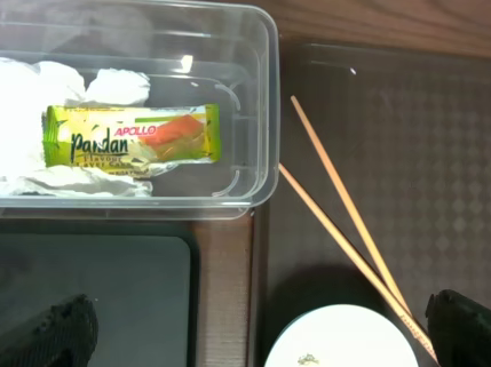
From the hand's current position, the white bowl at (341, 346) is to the right.
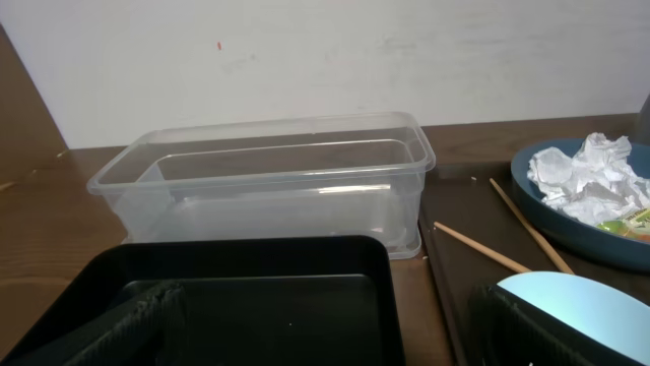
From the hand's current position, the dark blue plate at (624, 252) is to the right.
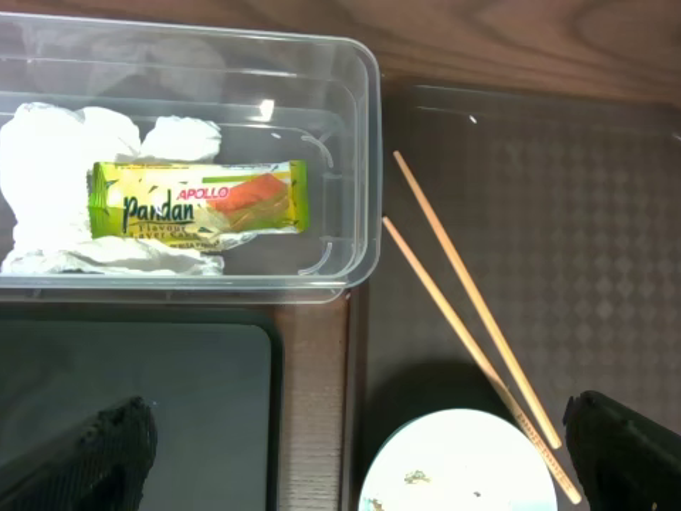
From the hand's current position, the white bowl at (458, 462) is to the right.
